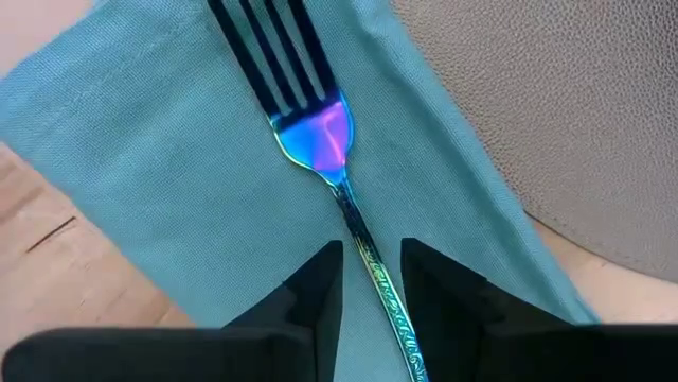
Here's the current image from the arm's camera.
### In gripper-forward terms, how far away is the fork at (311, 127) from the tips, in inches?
0.7 inches

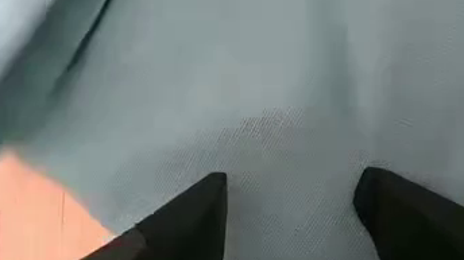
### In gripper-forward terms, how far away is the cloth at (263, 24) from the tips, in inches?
0.9 inches

